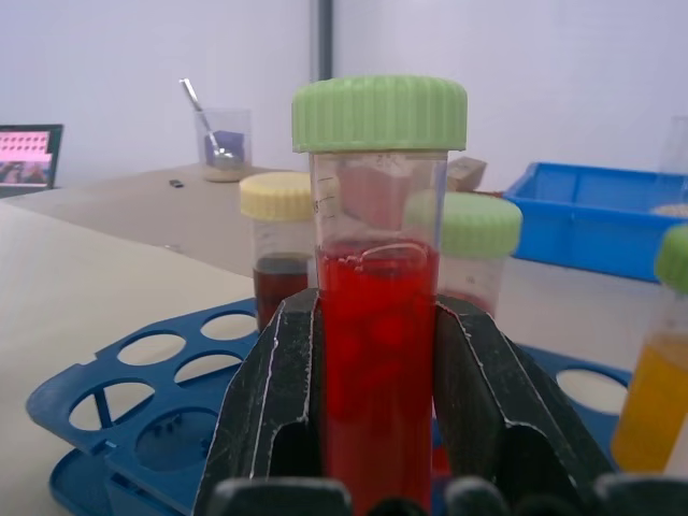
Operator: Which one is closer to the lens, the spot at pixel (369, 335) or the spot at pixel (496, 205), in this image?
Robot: The spot at pixel (369, 335)
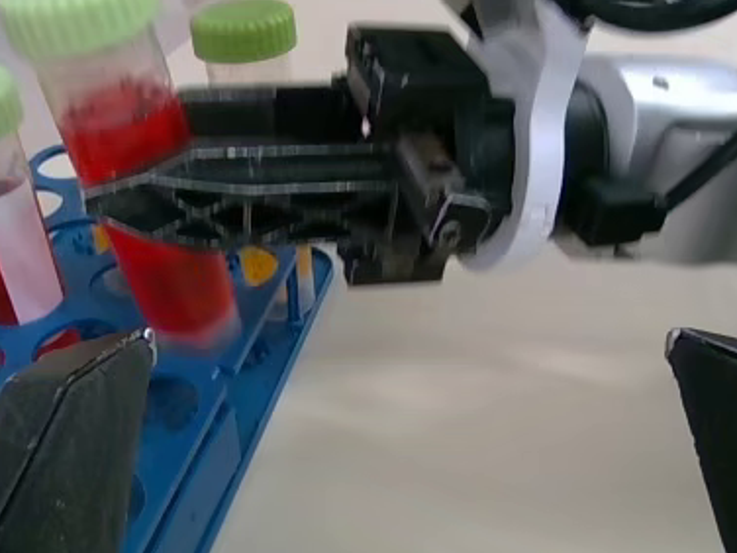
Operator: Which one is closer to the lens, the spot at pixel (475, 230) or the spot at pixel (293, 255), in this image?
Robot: The spot at pixel (475, 230)
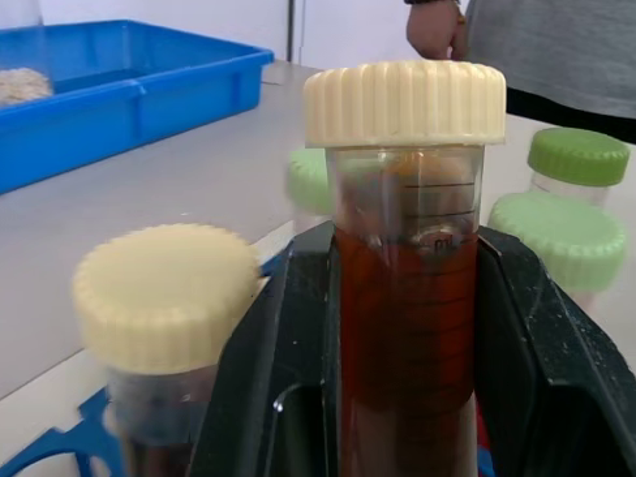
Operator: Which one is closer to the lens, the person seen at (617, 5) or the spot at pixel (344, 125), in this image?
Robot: The spot at pixel (344, 125)
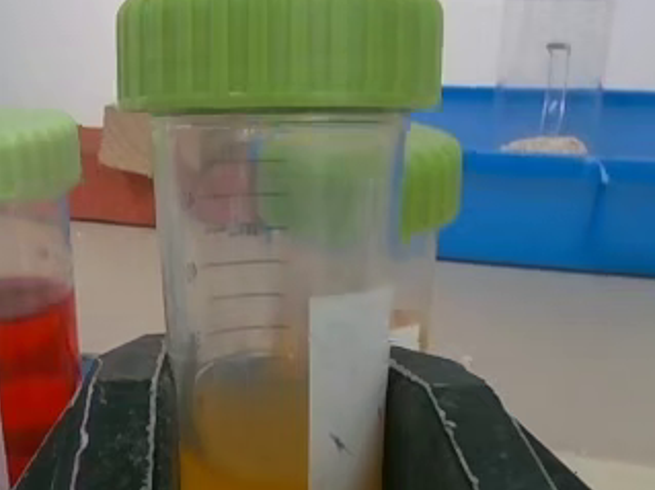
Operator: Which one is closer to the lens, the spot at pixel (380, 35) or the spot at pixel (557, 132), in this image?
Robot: The spot at pixel (380, 35)
